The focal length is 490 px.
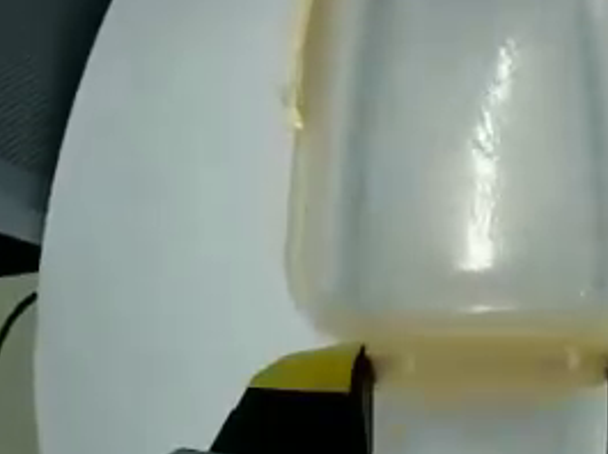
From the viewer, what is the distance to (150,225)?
0.778 feet

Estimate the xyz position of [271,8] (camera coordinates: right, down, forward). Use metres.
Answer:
(-0.022, -0.110, 0.236)

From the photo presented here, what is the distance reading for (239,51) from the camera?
0.776ft

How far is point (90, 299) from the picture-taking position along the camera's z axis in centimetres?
24.5

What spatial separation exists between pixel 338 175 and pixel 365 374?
10.5cm

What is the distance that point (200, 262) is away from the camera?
22.4 centimetres

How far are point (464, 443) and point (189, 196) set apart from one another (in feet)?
0.530

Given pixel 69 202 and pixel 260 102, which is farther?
pixel 69 202

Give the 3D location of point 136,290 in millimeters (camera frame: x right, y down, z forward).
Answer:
(-86, 33, 235)

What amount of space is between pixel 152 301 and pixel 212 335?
0.037 m

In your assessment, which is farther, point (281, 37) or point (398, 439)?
point (281, 37)

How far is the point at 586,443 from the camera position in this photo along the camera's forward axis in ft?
0.516

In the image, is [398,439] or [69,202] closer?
[398,439]

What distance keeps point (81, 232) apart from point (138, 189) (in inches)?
1.88

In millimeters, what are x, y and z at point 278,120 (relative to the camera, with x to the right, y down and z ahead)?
(-13, -48, 222)

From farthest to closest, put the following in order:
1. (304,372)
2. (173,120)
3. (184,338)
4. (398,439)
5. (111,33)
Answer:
(111,33), (173,120), (184,338), (398,439), (304,372)

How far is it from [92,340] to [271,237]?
0.400 ft

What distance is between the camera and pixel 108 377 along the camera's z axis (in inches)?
9.25

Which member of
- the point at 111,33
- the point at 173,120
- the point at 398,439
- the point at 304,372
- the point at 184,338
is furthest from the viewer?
the point at 111,33

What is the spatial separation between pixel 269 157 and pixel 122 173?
8.9 cm

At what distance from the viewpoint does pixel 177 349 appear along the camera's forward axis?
22.2 cm

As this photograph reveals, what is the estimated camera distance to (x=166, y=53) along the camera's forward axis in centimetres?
25.4

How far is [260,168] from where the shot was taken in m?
0.221
